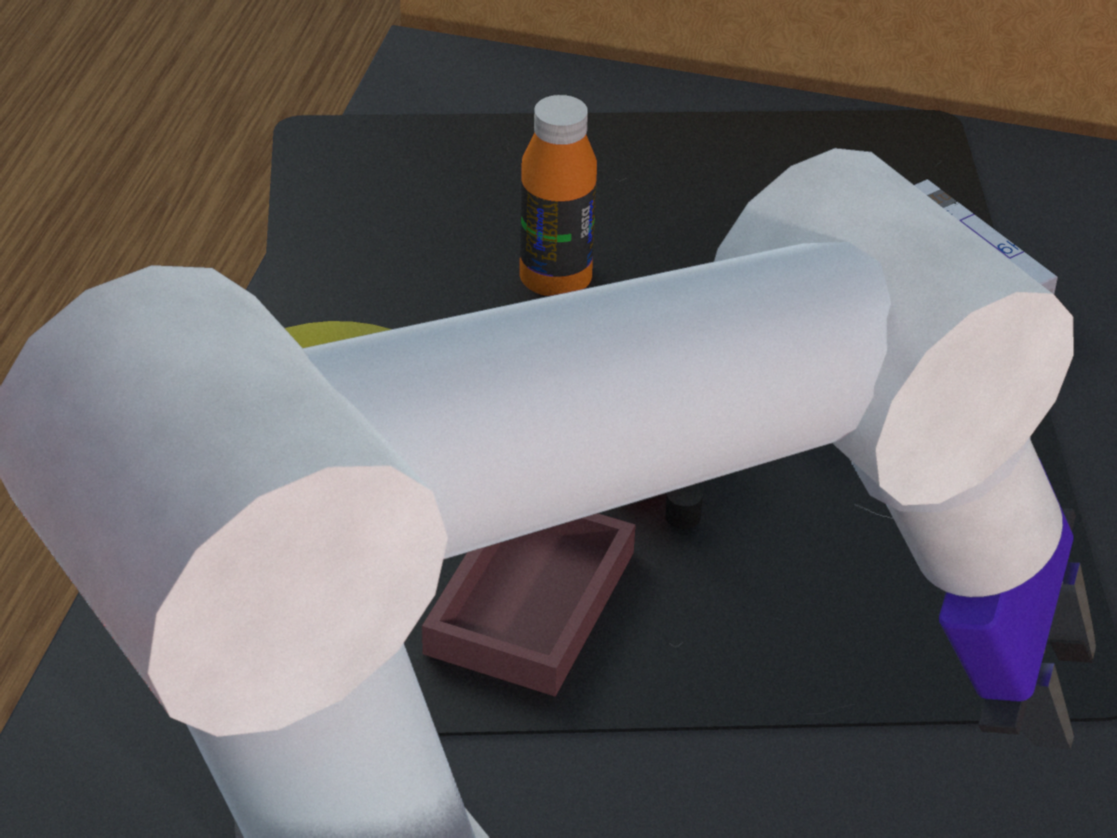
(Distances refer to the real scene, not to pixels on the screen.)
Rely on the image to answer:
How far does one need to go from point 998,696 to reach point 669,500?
1.042 feet

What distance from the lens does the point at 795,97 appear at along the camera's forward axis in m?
1.624

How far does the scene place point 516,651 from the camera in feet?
3.991

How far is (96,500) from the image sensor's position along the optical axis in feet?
2.179

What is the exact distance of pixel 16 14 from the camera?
3243mm

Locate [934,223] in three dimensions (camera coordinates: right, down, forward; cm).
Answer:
(13.5, -7.0, 88.7)

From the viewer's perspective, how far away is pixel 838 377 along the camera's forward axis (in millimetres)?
841

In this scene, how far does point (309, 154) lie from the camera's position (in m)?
1.558

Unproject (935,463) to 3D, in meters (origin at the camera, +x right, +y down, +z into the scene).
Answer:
(0.136, 0.016, 0.891)

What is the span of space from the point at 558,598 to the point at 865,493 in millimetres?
187

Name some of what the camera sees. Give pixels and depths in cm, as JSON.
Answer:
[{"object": "bottle", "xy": [558, 199], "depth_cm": 141.0}]

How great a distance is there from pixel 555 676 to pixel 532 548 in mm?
102

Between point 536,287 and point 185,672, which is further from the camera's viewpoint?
point 536,287

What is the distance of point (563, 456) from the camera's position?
75.1 centimetres

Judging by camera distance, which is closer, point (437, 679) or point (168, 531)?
point (168, 531)

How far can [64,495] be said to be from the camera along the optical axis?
674 mm

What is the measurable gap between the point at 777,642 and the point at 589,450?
516 millimetres

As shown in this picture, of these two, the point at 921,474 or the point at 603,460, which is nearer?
the point at 603,460
